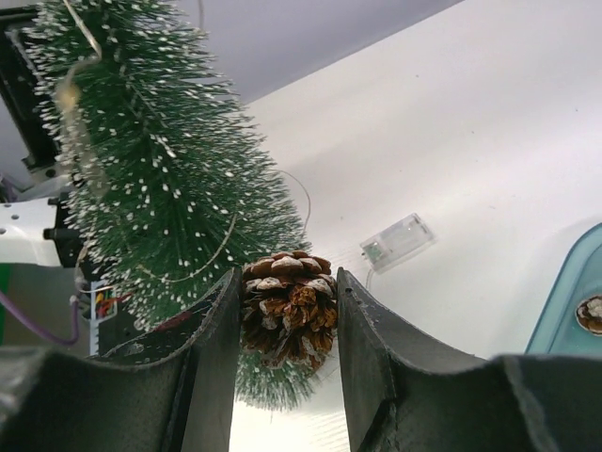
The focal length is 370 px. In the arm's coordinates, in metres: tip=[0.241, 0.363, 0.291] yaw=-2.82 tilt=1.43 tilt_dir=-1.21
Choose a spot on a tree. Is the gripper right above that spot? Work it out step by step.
Tree: pixel (191, 204)
Going straight down, the gripper lands at: (291, 279)
Gap right in the picture: about -0.040 m
Gap up in the picture: about 0.030 m
Picture right, in the arm's axes = (cos(yaw), sin(yaw)) = (cos(-2.82), sin(-2.82)) = (-0.949, -0.316)
Picture up, in the arm's axes = (-sin(yaw), cos(yaw)) = (0.316, -0.949)
Move = gap right * picture right + gap up * picture up = -0.040 * (-0.949, -0.316) + 0.030 * (0.316, -0.949) = (0.047, -0.016) m
Target = tip + move = (0.241, 0.363) + (0.047, -0.016) = (0.288, 0.347) m
Length of the move = sqrt(0.047^2 + (-0.016)^2) = 0.050 m
Lined up (within 0.02 m)? 0.050 >= 0.02, so no
